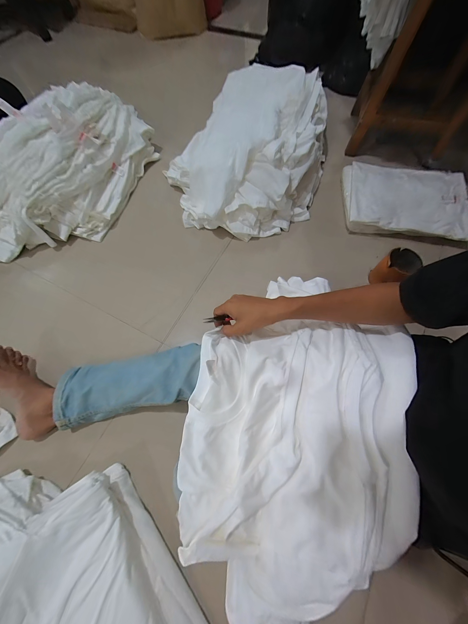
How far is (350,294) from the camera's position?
37.6 cm

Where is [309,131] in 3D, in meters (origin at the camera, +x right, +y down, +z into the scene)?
(0.232, -0.555, 0.676)

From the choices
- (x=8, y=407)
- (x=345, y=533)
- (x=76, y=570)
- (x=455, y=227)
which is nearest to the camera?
(x=345, y=533)

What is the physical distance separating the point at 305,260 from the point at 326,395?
1.560 ft

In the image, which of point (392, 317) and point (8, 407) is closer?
point (392, 317)

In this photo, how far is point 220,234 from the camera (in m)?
0.72

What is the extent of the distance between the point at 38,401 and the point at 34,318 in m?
0.29

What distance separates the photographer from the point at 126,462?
479mm

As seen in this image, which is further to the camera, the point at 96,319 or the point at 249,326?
the point at 96,319

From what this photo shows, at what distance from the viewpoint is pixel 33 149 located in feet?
2.13

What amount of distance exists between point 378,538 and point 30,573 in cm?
52.2

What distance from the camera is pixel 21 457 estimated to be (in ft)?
1.63

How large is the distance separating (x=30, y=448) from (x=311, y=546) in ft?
1.99

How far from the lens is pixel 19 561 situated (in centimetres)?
33.8

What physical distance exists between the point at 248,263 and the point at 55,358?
0.60 metres

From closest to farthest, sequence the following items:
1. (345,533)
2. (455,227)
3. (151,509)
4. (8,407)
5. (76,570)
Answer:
(345,533)
(76,570)
(151,509)
(8,407)
(455,227)

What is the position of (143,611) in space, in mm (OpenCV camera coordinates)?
(-144, 477, 350)

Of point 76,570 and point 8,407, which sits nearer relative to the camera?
point 76,570

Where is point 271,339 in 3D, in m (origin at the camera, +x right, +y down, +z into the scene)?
(0.070, 0.052, 0.414)

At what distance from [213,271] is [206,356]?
334 mm

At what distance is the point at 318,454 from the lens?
0.34 meters

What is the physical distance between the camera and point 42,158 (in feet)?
2.09

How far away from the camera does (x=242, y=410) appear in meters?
0.38
